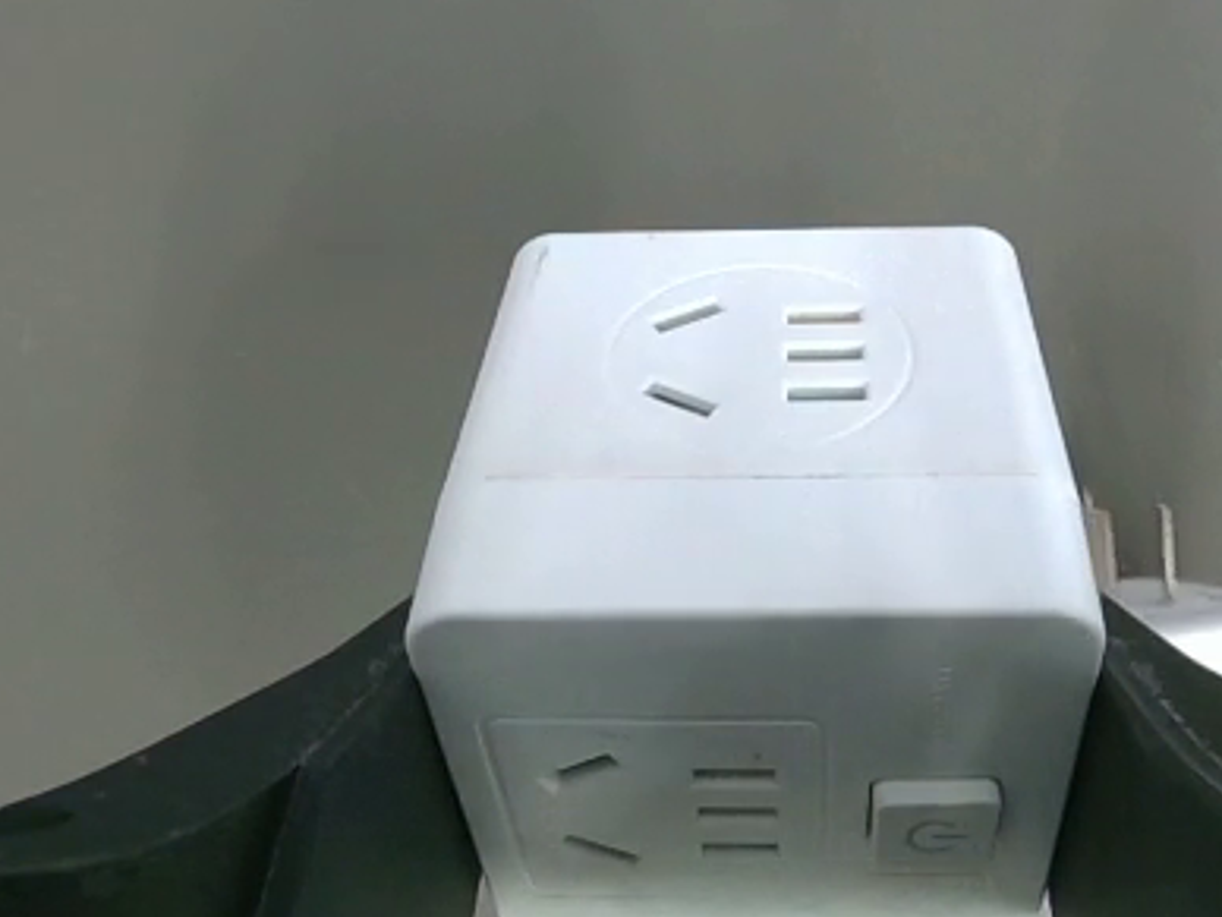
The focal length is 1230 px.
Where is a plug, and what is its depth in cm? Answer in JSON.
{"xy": [754, 628], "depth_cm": 10.4}
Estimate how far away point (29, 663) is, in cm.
19.6
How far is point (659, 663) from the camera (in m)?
0.106
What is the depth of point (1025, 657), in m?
0.105
